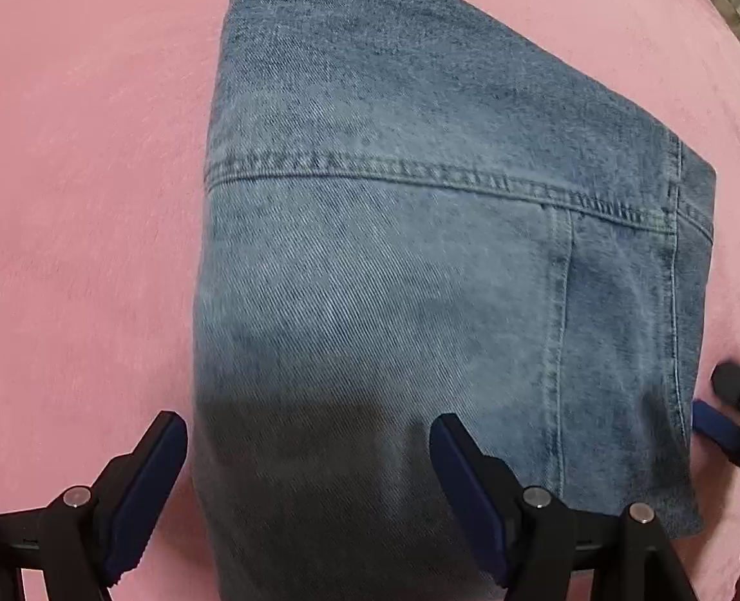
Out of the surface at [278, 316] and the surface at [378, 43], which one is the farther away? Answer: The surface at [378, 43] is more distant.
What's the camera-distance offset of the surface at [496, 212] beyond the surface at [368, 505]? Give it in inches. Answer: Approximately 1.0 in.
What's the depth to the surface at [337, 530]? Give it in inches. Answer: Close to 4.6 in.
I'm wondering how far the surface at [278, 316] is from the surface at [439, 210]. Give it in inches. Answer: I get 2.6 in.
For this image, determine the depth of the surface at [308, 234]. Give it in inches. Answer: Somewhere near 5.0 in.
Judging from the image, how far is the surface at [378, 43] from the surface at [368, 505]? Give it in inches. Answer: Approximately 7.1 in.
